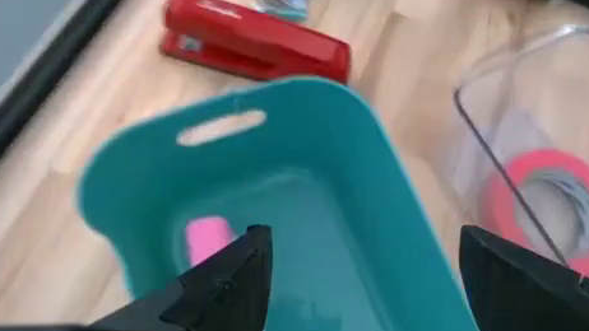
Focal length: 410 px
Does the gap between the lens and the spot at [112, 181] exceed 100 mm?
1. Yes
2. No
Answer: 1.
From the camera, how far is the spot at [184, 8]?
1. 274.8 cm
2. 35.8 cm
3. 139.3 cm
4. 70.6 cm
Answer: 2.
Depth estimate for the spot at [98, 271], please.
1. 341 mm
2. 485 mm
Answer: 1.
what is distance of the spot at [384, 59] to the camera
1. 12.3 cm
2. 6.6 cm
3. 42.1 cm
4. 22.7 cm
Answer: 3.
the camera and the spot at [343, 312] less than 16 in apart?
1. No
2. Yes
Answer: 2.
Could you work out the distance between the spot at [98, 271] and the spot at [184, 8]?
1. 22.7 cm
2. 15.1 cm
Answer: 1.
